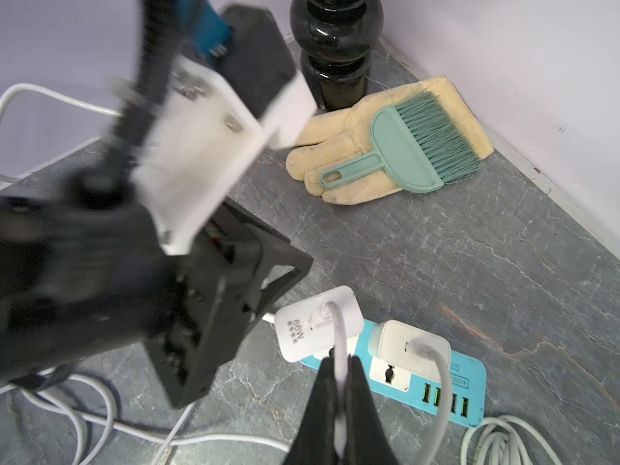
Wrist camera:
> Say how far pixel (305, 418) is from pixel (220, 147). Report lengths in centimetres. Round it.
9cm
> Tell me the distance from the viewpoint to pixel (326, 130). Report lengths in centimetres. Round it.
33cm
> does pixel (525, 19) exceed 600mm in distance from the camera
no
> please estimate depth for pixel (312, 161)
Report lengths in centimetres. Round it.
31cm
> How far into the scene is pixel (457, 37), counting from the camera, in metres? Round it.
0.32m
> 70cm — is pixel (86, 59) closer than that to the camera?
yes
